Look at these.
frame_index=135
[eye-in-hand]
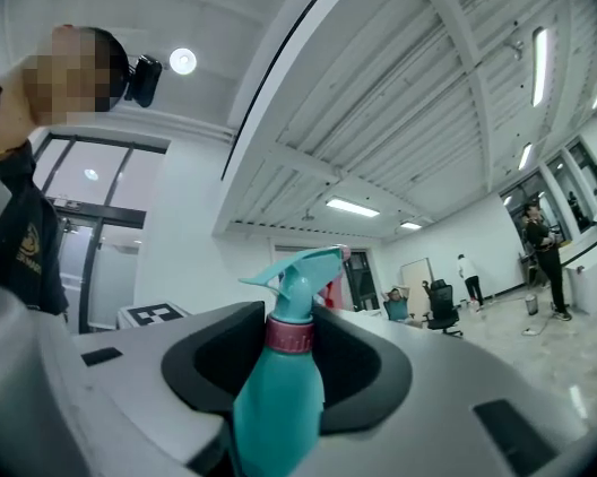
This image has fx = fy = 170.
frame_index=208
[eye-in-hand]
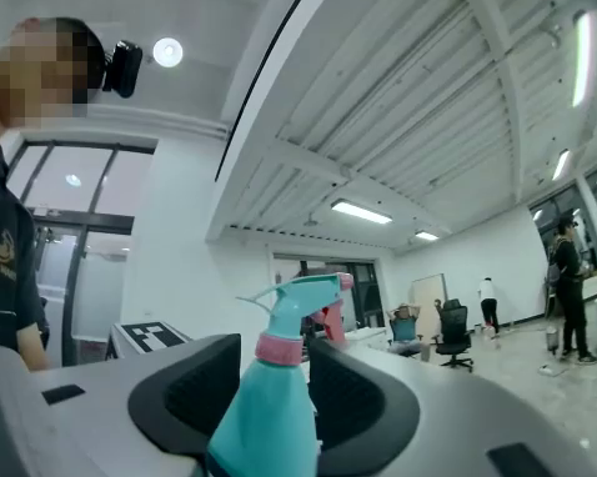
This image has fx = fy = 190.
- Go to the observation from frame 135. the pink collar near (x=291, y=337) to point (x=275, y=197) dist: 257 centimeters
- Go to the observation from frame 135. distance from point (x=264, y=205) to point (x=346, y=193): 134 centimeters
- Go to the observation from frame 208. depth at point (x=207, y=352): 7 centimeters
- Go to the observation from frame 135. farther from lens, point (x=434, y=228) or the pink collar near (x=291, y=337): point (x=434, y=228)
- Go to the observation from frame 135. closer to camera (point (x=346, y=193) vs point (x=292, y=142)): point (x=292, y=142)
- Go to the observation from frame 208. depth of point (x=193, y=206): 269 centimeters
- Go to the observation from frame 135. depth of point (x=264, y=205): 274 centimeters
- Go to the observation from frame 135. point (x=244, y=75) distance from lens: 192 centimeters
